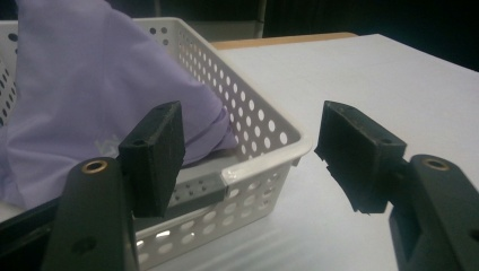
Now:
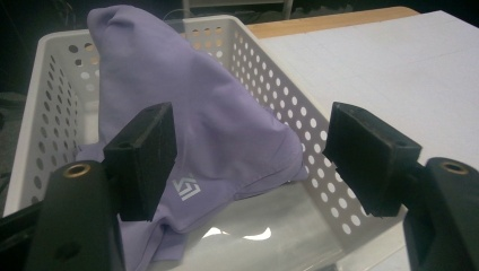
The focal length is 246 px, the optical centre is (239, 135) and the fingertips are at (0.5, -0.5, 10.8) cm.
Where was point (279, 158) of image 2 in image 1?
[199, 116]
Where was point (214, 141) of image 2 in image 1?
[133, 95]
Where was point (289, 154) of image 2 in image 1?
[210, 112]
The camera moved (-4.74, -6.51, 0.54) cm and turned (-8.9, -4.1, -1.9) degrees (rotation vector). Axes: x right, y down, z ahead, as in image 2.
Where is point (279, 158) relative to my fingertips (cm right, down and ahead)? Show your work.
Same point in image 1: (199, 116)
Lens distortion: small
Without the rotation = (199, 116) rotated by (8.9, 4.1, 1.9) degrees = (217, 76)
Parallax in y = 76 − 158 = -82 px
Pixels from centre = 76 − 135 = -59 px
Depth = (focal length × move down − pixels from centre × move ahead) ÷ parallax = (246 × (-6.51) − (-59) × 0.54) ÷ (-82) = (-1601.46 − (-31.86)) ÷ (-82) = -1569.6 ÷ (-82) = 19.1 cm
Right of the camera = (x − centre x) × depth ÷ focal length = (279 − 239) × 19.1 ÷ 246 = 3.1 cm
Down from the camera = (y − centre y) × depth ÷ focal length = (158 − 135) × 19.1 ÷ 246 = 1.8 cm
Offset = (right, down, depth) − fingertips = (3.1, 1.8, 19.1) − (0.5, -0.5, 10.8) = (2.6, 2.3, 8.3) cm
If I closed now, would that point be between the fingertips? no
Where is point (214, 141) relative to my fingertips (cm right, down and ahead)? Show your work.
Same point in image 1: (133, 95)
Lens distortion: small
Without the rotation = (133, 95) rotated by (8.9, 4.1, 1.9) degrees = (152, 53)
Parallax in y = 53 − 141 = -88 px
Pixels from centre = 53 − 135 = -82 px
Depth = (focal length × move down − pixels from centre × move ahead) ÷ parallax = (246 × (-6.51) − (-82) × 0.54) ÷ (-88) = (-1601.46 − (-44.28)) ÷ (-88) = -1557.18 ÷ (-88) = 17.7 cm
Right of the camera = (x − centre x) × depth ÷ focal length = (214 − 239) × 17.7 ÷ 246 = -1.8 cm
Down from the camera = (y − centre y) × depth ÷ focal length = (141 − 135) × 17.7 ÷ 246 = 0.4 cm
Offset = (right, down, depth) − fingertips = (-1.8, 0.4, 17.7) − (0.5, -0.5, 10.8) = (-2.3, 0.9, 6.9) cm
If I closed now, would that point be between the fingertips? no
